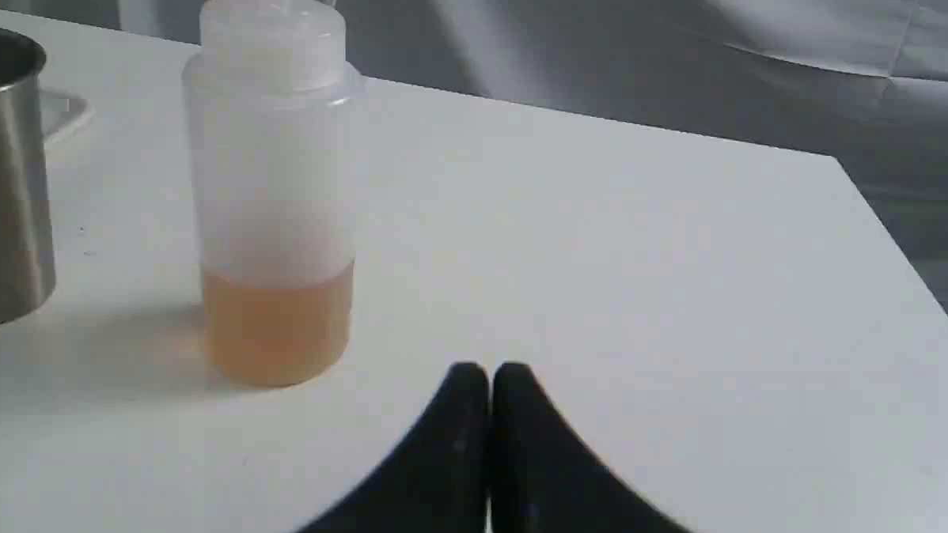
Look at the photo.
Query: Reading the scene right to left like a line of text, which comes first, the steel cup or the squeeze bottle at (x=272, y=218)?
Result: the squeeze bottle
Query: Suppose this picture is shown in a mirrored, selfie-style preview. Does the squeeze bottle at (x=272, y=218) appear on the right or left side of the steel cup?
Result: left
